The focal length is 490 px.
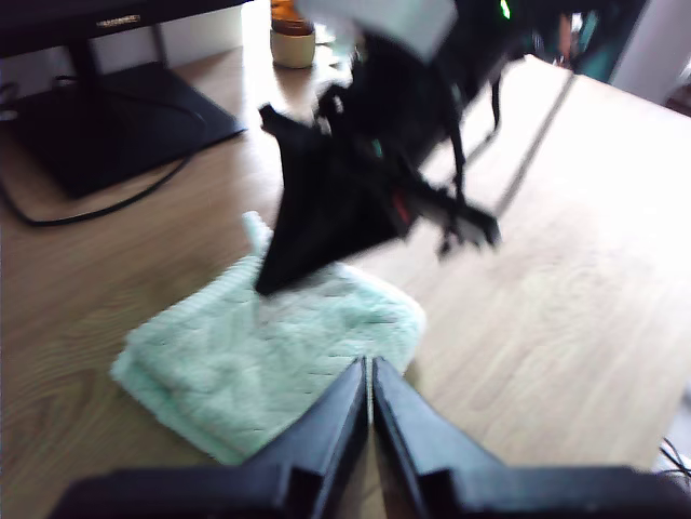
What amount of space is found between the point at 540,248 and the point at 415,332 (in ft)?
0.523

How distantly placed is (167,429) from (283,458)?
0.755ft

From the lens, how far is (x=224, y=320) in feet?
1.018

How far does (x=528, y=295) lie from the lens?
376 mm

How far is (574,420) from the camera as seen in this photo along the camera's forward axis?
30.4 centimetres

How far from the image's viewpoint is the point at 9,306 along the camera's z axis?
13.02 inches

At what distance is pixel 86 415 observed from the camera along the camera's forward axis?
28.4 cm

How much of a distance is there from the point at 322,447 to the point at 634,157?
22.44 inches

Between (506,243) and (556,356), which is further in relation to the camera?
(506,243)

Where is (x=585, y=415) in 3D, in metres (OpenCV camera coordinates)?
(0.146, 0.094, 0.308)

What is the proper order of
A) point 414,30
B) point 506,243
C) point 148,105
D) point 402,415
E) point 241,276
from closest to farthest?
point 402,415 < point 414,30 < point 241,276 < point 506,243 < point 148,105

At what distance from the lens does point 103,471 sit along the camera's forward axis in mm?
263

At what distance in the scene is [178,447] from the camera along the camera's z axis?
0.905 feet

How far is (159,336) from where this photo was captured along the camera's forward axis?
289mm

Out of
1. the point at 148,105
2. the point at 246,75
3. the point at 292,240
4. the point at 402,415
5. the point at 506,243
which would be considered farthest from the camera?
the point at 246,75

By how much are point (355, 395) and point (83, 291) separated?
305 mm

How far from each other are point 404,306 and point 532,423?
0.107m

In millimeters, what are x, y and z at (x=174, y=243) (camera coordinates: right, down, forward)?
(-141, -17, 386)

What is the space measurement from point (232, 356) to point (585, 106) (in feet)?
1.790

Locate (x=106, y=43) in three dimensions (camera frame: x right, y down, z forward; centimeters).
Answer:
(-26.4, -23.7, 52.5)

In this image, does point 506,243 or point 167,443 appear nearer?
point 167,443

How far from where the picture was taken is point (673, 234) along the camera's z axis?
0.446 m

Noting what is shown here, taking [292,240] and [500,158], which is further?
[500,158]
